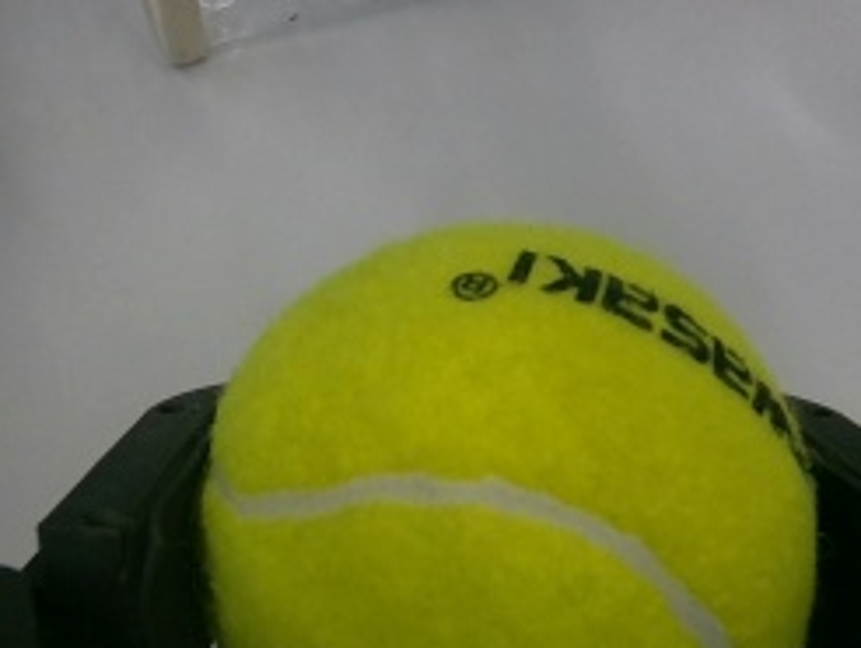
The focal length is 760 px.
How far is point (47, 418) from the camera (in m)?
0.177
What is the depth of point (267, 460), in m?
0.069
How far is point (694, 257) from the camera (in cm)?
19.6
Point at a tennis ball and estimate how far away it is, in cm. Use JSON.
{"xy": [509, 506], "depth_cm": 6.0}
